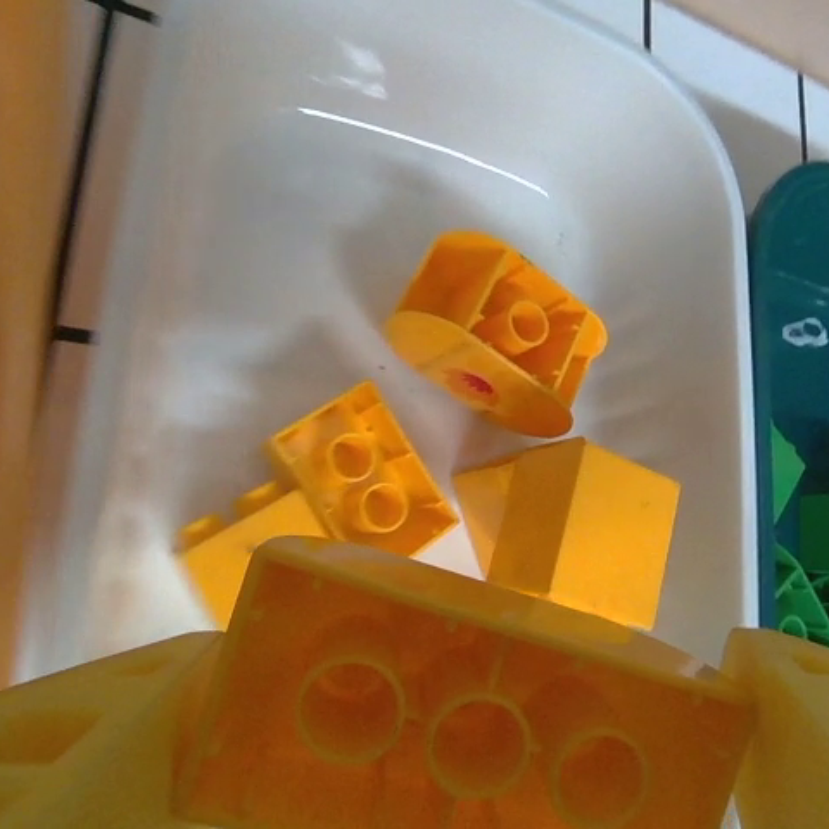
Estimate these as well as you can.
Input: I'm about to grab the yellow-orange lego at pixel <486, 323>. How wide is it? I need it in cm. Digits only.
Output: 5.7
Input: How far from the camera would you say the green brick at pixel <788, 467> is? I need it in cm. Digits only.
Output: 26.4
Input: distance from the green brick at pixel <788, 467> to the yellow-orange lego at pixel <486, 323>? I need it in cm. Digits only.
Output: 14.9
